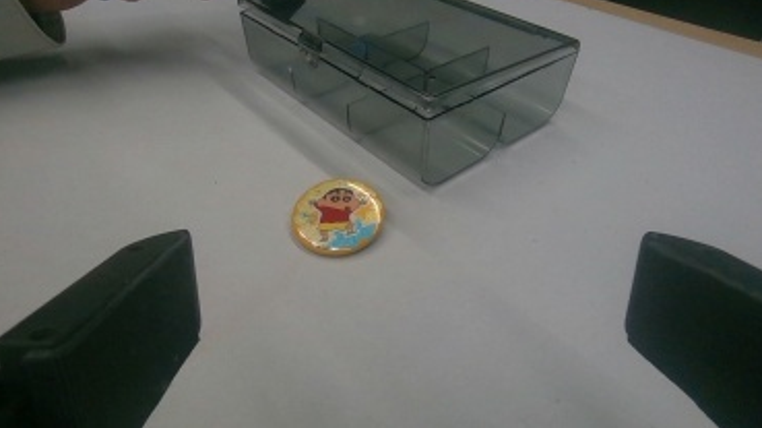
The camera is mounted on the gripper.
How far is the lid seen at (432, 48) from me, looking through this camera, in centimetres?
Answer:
Close to 34.1 centimetres.
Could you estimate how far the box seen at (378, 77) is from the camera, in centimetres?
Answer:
Depth: 21.9 centimetres.
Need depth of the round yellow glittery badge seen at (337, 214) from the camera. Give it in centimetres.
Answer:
Depth: 20.8 centimetres.
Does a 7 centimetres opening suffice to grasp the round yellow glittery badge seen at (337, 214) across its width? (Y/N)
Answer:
Y
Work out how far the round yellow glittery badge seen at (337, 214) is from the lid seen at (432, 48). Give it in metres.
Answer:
It's about 0.195 metres.
